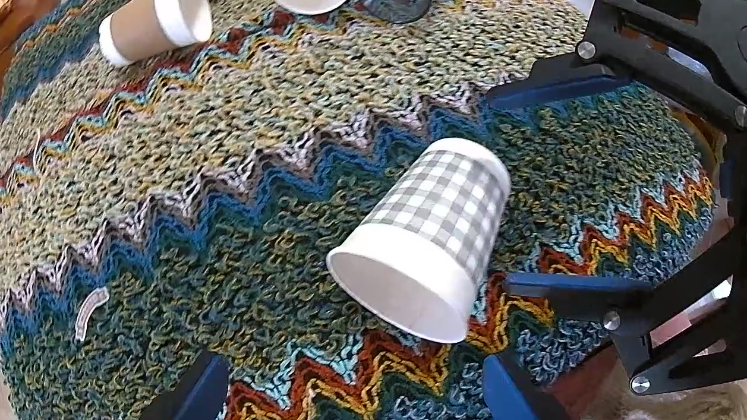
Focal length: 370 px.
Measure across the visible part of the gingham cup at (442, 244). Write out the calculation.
Physical size ≈ 5.9 cm
Endpoints: (387, 192), (483, 282)
Size in the image = √((483 - 387)² + (282 - 192)²) = 132 px
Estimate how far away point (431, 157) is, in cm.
17.3
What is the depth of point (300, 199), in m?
0.220
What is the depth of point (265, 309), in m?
0.201
